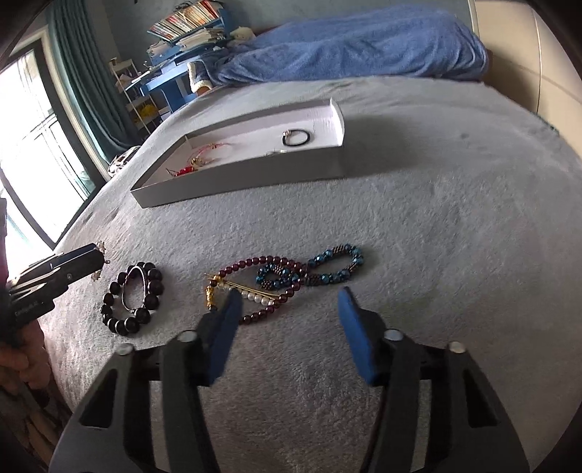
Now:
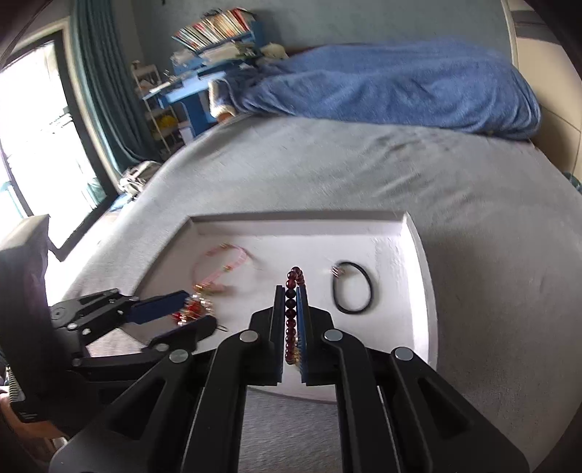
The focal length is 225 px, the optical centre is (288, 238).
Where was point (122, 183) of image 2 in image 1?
[111, 170]
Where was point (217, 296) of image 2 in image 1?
[207, 164]
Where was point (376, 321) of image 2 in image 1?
[309, 146]
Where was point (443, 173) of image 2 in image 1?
[377, 93]
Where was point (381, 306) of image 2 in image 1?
[314, 141]
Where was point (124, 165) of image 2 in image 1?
[111, 154]
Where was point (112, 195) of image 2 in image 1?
[100, 185]
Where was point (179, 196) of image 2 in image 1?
[173, 139]
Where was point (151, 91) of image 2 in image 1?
[132, 81]
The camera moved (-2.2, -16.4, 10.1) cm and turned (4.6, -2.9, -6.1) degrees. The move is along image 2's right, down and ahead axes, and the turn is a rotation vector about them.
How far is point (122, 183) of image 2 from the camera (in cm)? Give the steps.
In image 1: (111, 170)
Lens distortion: too large to triangulate
Estimated depth ≈ 132.0 cm
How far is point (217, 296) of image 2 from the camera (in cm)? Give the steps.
In image 1: (207, 164)
Lens distortion: too large to triangulate
Estimated depth ≈ 23.3 cm
